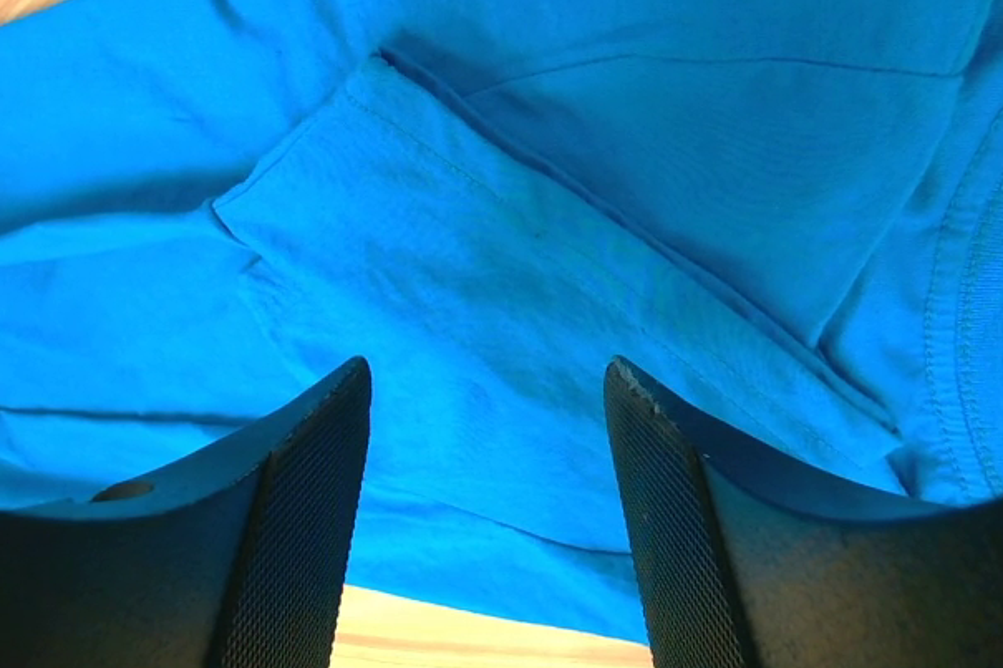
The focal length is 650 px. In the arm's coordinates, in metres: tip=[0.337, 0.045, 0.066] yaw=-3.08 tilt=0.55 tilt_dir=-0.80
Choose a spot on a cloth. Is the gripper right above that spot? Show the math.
Cloth: at (479, 143)
Where the gripper would land: (533, 314)
Gap right in the picture ≈ -0.013 m
Gap up in the picture ≈ 0.048 m
Picture right, in the arm's axes = (cos(yaw), sin(yaw)) = (cos(-3.08), sin(-3.08)) = (-0.998, -0.062)
Picture up, in the arm's axes = (-sin(yaw), cos(yaw)) = (0.062, -0.998)
Move = gap right × picture right + gap up × picture up = -0.013 × (-0.998, -0.062) + 0.048 × (0.062, -0.998) = (0.016, -0.047) m
Target = tip + move = (0.337, 0.045) + (0.016, -0.047) = (0.353, -0.002) m
Length of the move = √(0.016² + (-0.047)²) = 0.050 m
Lined up (within 0.02 m)? 0.050 ≥ 0.02, so no
